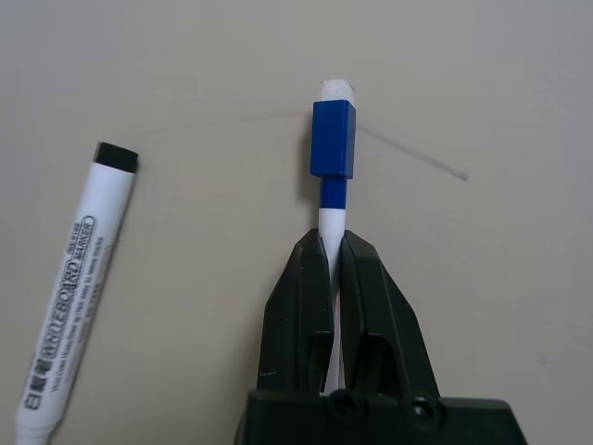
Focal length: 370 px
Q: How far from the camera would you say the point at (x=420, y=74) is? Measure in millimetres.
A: around 129 millimetres
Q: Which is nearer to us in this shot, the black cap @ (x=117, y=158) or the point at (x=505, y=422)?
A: the point at (x=505, y=422)
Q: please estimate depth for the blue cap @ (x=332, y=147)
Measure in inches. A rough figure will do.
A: around 5 inches
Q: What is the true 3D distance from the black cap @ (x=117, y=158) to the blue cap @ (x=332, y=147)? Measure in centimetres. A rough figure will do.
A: around 8 centimetres
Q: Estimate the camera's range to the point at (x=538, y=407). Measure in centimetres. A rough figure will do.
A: around 12 centimetres
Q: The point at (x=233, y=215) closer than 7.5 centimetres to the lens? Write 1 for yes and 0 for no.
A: 0
